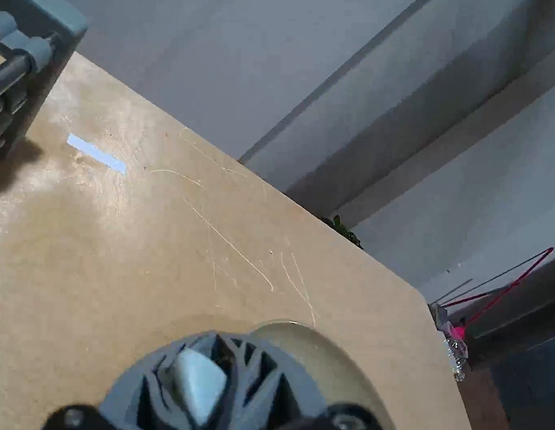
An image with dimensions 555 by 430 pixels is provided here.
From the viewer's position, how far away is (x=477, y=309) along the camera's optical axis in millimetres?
3538

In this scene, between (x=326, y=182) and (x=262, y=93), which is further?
(x=326, y=182)

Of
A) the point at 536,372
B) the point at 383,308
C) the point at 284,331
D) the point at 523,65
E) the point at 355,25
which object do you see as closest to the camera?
the point at 284,331

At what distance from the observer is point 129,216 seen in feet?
0.79

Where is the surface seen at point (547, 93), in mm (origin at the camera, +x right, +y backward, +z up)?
(1224, -1741, 545)

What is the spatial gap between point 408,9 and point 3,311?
1.82 m

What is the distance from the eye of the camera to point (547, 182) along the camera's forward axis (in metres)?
2.15

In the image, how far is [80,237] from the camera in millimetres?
204

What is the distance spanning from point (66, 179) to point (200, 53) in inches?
52.84

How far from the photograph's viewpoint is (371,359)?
0.38 metres

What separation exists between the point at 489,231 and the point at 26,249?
103.03 inches

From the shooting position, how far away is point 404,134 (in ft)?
6.75

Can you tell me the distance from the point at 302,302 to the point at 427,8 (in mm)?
1681

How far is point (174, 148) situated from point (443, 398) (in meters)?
0.42

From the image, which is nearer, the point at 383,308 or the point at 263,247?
the point at 263,247

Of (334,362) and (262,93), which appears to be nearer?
(334,362)

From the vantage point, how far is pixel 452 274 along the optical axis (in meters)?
3.08

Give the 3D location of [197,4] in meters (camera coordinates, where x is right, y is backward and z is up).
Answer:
(-0.292, -1.451, 0.809)

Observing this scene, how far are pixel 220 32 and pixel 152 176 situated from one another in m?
1.26

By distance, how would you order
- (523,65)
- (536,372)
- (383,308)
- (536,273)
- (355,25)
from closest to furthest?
1. (383,308)
2. (355,25)
3. (523,65)
4. (536,273)
5. (536,372)

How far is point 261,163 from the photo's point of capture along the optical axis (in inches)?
80.86

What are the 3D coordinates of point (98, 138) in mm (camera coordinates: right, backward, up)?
(-123, -260, 55)

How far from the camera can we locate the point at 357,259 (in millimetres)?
494
